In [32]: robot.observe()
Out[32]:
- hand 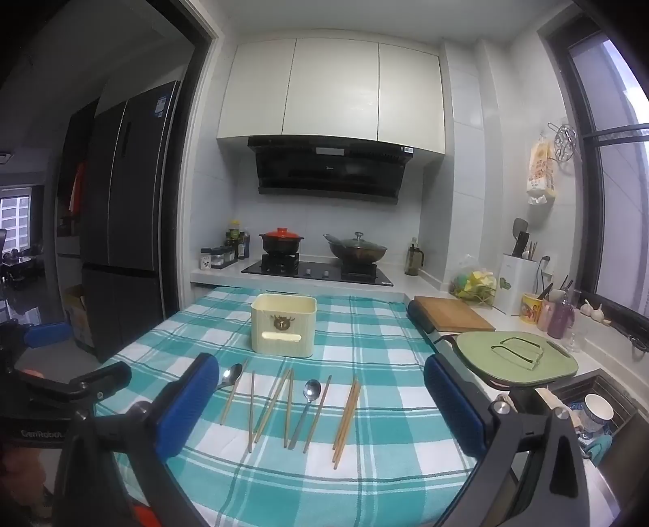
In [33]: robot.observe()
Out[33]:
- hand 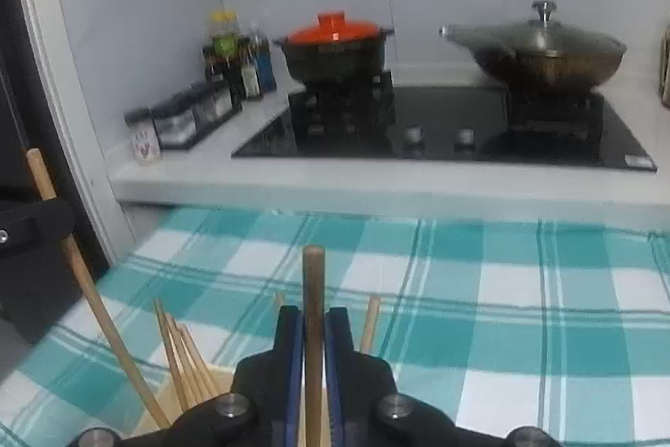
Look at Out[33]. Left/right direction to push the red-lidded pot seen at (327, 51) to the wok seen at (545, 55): right.
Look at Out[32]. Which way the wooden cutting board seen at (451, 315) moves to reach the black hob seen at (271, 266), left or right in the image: left.
